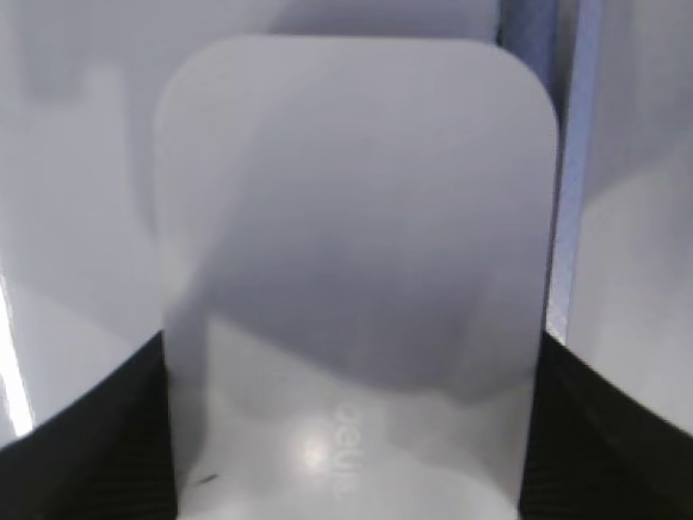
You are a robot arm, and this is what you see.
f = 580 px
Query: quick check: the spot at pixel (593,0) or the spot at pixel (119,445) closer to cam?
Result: It's the spot at pixel (119,445).
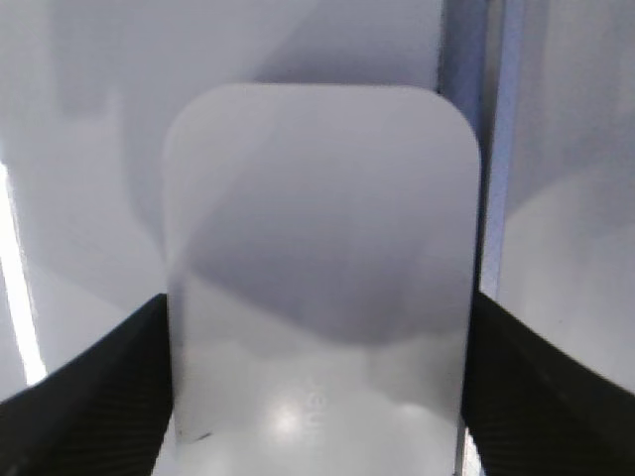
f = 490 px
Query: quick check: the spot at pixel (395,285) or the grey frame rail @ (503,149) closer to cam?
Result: It's the spot at pixel (395,285).
